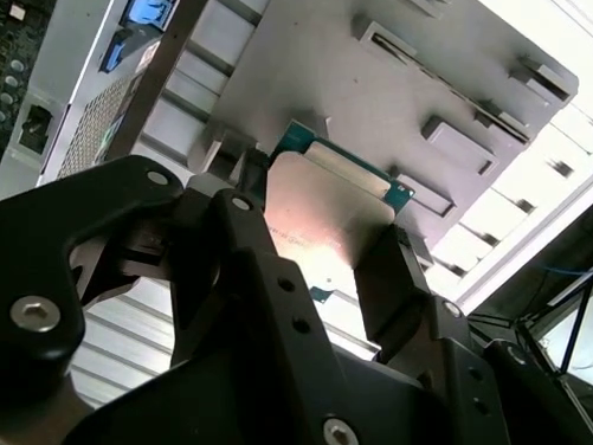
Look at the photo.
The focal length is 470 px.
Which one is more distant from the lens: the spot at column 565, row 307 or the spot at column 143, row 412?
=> the spot at column 565, row 307
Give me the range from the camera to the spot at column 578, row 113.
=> 36 cm
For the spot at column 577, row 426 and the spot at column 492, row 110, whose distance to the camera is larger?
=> the spot at column 492, row 110
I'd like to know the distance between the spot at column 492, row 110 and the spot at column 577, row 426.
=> 28 cm
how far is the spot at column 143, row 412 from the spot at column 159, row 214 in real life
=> 5 cm
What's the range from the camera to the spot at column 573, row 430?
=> 9 cm
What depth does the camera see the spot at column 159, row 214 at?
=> 10 cm
